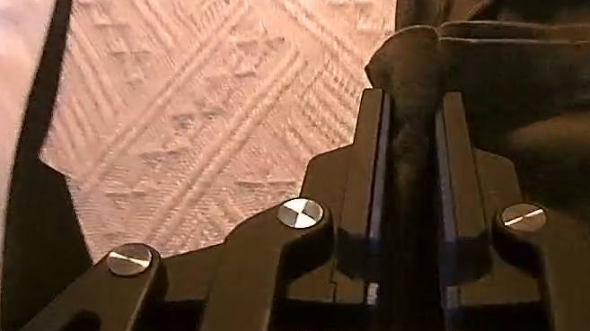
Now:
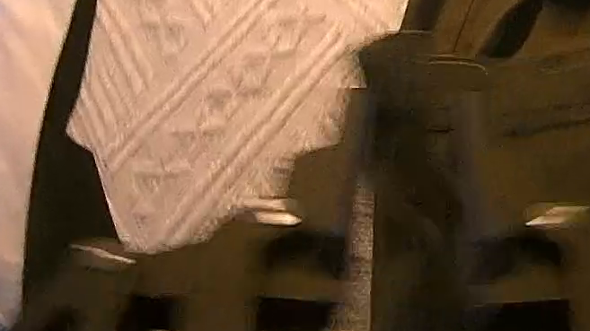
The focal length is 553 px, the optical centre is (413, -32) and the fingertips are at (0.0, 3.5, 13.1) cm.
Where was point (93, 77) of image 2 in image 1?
[64, 105]
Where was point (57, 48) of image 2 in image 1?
[29, 78]
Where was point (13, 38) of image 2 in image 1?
out of view
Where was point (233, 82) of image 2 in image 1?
[196, 104]
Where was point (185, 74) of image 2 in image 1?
[151, 98]
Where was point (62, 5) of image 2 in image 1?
[34, 38]
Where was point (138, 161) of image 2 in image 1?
[108, 183]
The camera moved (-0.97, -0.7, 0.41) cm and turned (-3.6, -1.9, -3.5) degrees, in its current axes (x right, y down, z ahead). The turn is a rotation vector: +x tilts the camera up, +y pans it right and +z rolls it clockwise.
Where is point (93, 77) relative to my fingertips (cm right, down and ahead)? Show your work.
In image 1: (64, 105)
Lens distortion: too large to triangulate
Depth ≈ 16.3 cm
Right of the camera ≈ -10.9 cm
Down from the camera ≈ 3.7 cm
Offset = (right, down, depth) - fingertips = (-10.9, 3.7, 16.3) - (0.0, 3.5, 13.1) = (-10.9, 0.2, 3.2) cm
Between the fingers? no
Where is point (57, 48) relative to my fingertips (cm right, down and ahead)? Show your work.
In image 1: (29, 78)
Lens distortion: too large to triangulate
Depth ≈ 15.8 cm
Right of the camera ≈ -12.1 cm
Down from the camera ≈ 2.7 cm
Offset = (right, down, depth) - fingertips = (-12.1, 2.7, 15.8) - (0.0, 3.5, 13.1) = (-12.1, -0.8, 2.7) cm
Between the fingers? no
